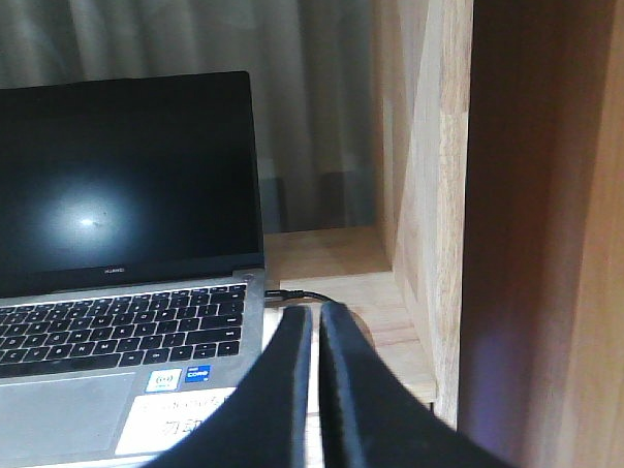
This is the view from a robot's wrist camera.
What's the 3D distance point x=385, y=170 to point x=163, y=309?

Approximately 26.0 centimeters.

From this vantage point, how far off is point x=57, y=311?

Approximately 50.4 centimeters.

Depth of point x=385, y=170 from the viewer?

Approximately 52.7 centimeters.

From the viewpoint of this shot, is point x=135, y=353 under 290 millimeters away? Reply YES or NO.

NO.

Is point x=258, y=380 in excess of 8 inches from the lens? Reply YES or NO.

NO.

